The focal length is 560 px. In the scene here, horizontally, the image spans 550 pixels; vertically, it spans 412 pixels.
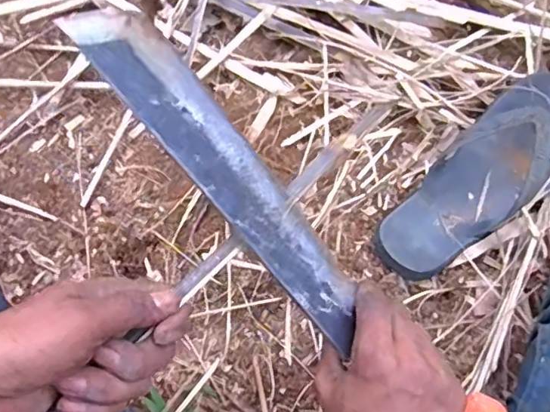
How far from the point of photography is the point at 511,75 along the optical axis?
0.621m

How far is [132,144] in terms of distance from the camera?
2.143 feet

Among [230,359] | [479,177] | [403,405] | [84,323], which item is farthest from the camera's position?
[479,177]

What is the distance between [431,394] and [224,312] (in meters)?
0.280

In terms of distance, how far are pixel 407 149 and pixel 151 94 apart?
0.394 m

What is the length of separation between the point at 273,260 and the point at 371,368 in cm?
8.2

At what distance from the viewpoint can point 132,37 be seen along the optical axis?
0.306 meters

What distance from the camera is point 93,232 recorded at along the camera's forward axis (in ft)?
1.983

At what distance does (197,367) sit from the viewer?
53.0cm

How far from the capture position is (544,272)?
575 mm

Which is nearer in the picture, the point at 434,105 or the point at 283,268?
the point at 283,268

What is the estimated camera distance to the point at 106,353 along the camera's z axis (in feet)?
0.919

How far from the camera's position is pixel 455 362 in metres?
0.544

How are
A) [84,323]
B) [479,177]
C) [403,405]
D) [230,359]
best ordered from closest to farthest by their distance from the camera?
1. [84,323]
2. [403,405]
3. [230,359]
4. [479,177]

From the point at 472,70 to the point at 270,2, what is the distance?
0.800 ft

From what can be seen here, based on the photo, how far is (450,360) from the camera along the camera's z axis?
0.546m

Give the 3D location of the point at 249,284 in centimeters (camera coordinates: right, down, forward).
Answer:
(-2.5, 8.0, 56.1)

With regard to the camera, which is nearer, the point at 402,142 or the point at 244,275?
the point at 244,275

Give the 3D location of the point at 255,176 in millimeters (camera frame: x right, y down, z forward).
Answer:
(-11, -17, 329)

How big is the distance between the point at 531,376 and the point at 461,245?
6.06 inches

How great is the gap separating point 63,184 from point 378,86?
1.216 ft

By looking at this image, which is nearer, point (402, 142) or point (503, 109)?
point (503, 109)

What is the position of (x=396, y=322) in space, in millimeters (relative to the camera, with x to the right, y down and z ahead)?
(72, 70, 329)
